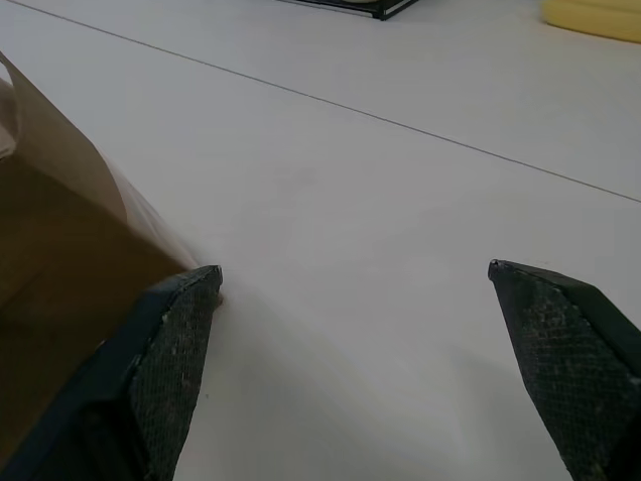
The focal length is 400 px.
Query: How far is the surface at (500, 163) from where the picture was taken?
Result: The surface at (500, 163) appears at a camera distance of 24 centimetres.
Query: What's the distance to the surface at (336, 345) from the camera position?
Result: The surface at (336, 345) is at a depth of 15 centimetres.
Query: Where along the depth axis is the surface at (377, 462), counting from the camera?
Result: Relative to the camera, the surface at (377, 462) sits at a depth of 12 centimetres.
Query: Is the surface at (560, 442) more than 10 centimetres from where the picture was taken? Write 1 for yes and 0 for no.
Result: 0
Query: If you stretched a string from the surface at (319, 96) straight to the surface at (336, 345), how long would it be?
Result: The distance from the surface at (319, 96) to the surface at (336, 345) is 22 centimetres.
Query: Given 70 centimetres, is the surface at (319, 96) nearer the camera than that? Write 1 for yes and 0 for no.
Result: 1
